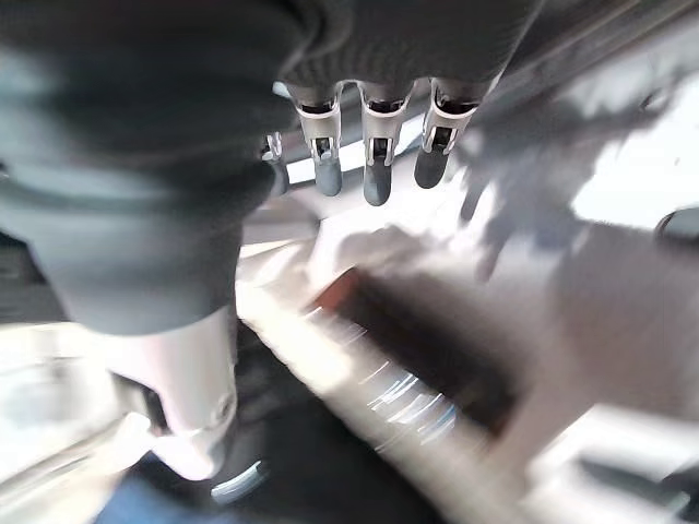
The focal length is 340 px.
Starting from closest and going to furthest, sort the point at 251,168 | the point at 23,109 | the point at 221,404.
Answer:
1. the point at 23,109
2. the point at 251,168
3. the point at 221,404

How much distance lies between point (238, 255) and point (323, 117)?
9.3 centimetres

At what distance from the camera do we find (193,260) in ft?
0.222

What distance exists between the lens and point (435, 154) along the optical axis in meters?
0.166

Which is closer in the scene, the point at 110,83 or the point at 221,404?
the point at 110,83

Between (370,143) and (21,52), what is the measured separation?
0.460 ft

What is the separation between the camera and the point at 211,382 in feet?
0.309

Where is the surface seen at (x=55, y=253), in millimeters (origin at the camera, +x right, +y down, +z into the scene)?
(-49, -4, 61)

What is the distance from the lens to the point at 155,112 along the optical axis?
1.87 inches

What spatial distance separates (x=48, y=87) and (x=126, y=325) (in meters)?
0.047

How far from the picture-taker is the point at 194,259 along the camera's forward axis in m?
0.068

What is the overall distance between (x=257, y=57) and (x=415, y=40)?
0.033 metres

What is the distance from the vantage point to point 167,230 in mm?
61

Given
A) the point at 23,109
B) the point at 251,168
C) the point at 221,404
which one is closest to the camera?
the point at 23,109

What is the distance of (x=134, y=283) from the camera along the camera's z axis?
67 millimetres

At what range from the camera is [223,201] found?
0.063 meters

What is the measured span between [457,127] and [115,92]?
0.135 meters

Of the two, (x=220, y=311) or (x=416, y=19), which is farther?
(x=220, y=311)

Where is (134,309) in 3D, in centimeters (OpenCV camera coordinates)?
(-4.1, 0.6, 7.2)

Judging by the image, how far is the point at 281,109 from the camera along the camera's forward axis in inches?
2.41

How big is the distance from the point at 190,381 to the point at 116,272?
38 mm

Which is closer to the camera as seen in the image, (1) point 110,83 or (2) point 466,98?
(1) point 110,83

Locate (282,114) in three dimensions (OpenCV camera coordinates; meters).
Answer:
(-0.009, -0.030, 0.062)
